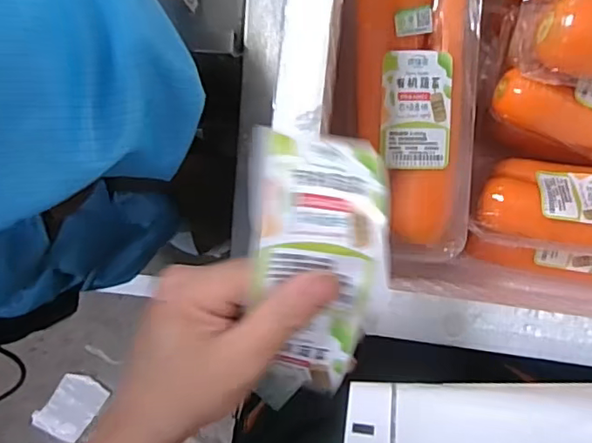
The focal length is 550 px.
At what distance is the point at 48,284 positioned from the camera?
0.498 meters

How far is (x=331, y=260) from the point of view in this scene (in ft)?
0.763

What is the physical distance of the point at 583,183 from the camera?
443 millimetres

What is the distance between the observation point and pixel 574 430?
12.5 cm

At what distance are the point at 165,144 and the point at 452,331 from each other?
208 millimetres

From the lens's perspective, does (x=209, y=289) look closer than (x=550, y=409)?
No

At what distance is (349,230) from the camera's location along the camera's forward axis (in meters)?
0.229

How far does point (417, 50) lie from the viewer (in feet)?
1.267

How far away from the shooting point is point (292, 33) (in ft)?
1.062

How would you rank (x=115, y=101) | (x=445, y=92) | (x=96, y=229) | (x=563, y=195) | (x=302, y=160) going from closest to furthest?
(x=302, y=160) → (x=115, y=101) → (x=445, y=92) → (x=563, y=195) → (x=96, y=229)

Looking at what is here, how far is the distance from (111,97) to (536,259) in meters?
0.367

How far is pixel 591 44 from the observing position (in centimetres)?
38.1

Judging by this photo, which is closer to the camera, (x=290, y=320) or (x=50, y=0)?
(x=290, y=320)

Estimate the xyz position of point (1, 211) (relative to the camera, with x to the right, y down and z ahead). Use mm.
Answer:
(-146, -4, 278)

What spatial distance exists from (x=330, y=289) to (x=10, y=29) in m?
0.181

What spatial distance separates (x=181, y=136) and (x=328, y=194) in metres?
0.159

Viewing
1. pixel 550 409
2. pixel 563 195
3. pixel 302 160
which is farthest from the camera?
pixel 563 195

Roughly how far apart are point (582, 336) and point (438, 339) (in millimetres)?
83

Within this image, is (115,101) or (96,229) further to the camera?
(96,229)

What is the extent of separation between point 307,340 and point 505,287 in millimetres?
322

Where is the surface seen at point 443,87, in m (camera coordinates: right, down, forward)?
(0.103, -0.093, 0.389)

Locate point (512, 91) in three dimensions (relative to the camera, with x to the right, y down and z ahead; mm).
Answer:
(164, -97, 421)

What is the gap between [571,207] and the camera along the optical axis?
1.391ft
